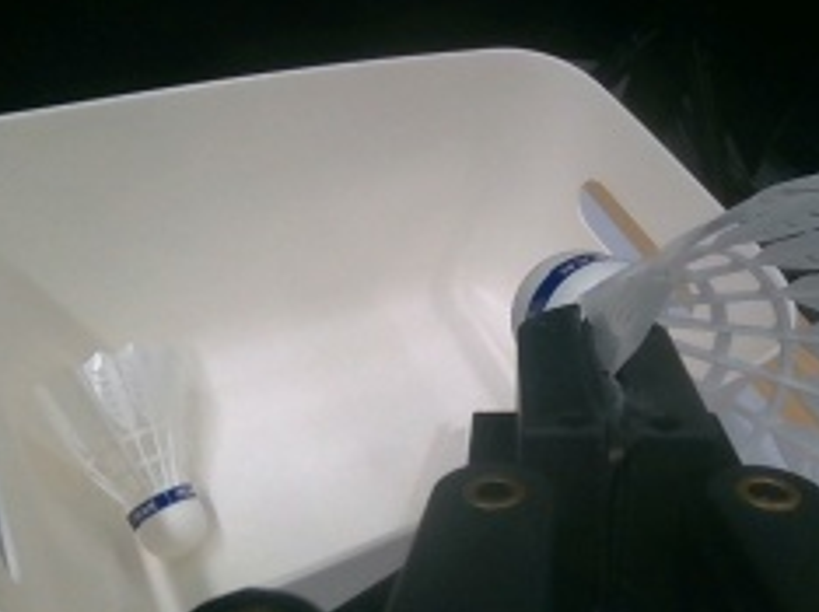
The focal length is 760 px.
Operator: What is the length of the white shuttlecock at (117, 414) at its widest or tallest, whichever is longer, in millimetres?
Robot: Approximately 77 millimetres.
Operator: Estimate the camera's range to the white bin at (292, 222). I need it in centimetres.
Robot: I'd say 34.0 centimetres.
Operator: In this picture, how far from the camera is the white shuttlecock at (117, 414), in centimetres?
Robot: The camera is 29.1 centimetres from the white shuttlecock at (117, 414).
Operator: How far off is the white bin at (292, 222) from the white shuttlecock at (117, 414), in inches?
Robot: ~4.3 inches
